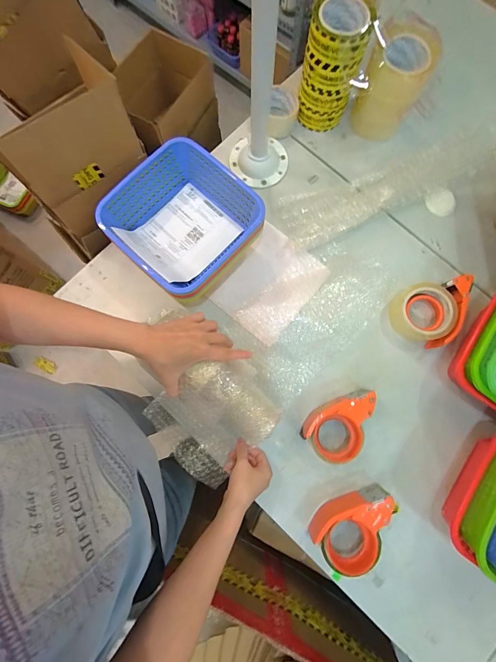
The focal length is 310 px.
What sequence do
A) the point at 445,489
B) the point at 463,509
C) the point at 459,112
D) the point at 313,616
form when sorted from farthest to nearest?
1. the point at 459,112
2. the point at 313,616
3. the point at 445,489
4. the point at 463,509

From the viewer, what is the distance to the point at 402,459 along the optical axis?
0.57 metres

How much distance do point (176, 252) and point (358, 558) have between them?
607 mm

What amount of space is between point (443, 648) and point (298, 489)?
1.101 ft

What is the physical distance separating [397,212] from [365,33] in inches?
11.91

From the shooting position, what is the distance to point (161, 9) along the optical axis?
149.7 cm

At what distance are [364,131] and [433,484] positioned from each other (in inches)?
28.59

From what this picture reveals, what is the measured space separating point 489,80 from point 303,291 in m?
0.66

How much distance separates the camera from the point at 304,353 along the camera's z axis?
1.955 feet

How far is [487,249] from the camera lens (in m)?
0.65

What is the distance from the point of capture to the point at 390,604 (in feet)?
1.72

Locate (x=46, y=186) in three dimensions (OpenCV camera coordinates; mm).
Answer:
(-341, -244, 530)

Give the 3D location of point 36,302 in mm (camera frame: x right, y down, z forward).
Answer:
(-249, -34, 368)

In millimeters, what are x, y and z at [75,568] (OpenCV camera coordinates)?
(-128, 176, 233)

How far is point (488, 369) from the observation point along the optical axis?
1.598 feet

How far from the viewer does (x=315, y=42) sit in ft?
1.77

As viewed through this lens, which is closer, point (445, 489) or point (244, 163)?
point (445, 489)

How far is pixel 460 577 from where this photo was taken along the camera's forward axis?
21.03 inches

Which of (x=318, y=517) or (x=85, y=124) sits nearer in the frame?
(x=85, y=124)

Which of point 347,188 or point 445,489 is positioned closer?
point 445,489

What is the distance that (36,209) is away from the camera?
142.9cm

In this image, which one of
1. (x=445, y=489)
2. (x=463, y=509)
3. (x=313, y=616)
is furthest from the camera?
(x=313, y=616)

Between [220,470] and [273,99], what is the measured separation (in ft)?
2.49
